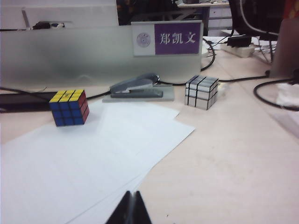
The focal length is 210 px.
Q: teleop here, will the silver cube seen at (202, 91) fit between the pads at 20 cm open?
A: Yep
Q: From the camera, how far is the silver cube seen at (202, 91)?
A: 46.4 cm
